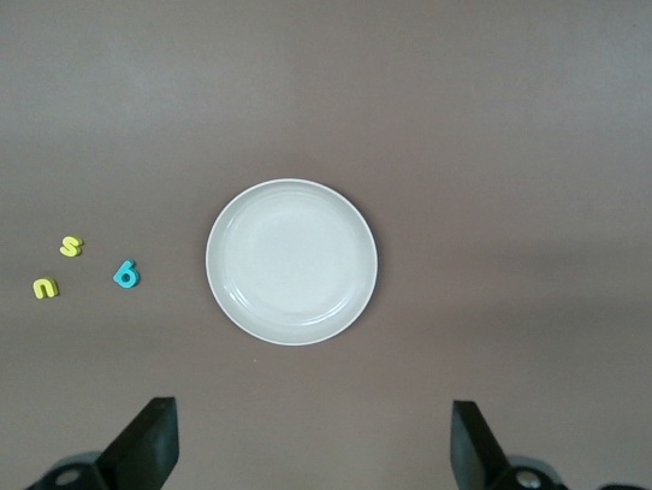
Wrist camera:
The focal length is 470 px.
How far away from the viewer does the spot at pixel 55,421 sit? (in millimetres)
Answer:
633 millimetres.
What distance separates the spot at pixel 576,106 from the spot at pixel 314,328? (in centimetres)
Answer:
39.6 centimetres.
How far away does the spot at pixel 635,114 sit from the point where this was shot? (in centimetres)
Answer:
50.5 centimetres.
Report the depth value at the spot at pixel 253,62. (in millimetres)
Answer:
520 millimetres.
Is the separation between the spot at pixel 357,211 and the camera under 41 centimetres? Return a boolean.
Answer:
False
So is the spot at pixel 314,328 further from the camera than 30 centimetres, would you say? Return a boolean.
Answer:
True
